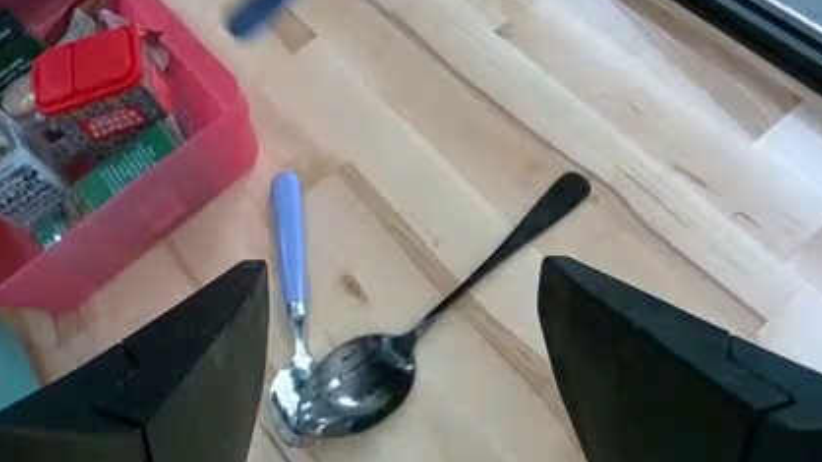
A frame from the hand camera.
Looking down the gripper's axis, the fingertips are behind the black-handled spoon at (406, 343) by 198mm.
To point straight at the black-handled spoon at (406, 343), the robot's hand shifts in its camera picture down.
